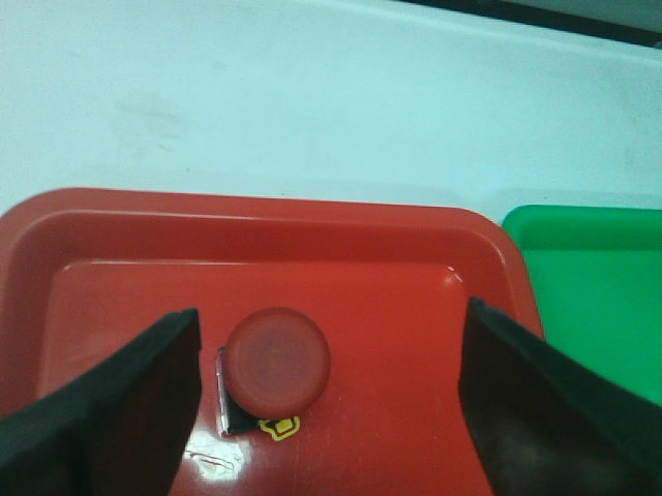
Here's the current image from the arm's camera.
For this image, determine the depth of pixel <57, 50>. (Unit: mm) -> 296 millimetres
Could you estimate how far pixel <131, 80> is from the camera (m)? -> 0.301 metres
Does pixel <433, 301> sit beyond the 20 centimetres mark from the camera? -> Yes
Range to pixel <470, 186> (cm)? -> 33.6 centimetres
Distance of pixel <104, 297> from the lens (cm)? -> 24.2 centimetres
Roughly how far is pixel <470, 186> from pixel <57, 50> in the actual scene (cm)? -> 26.4 centimetres
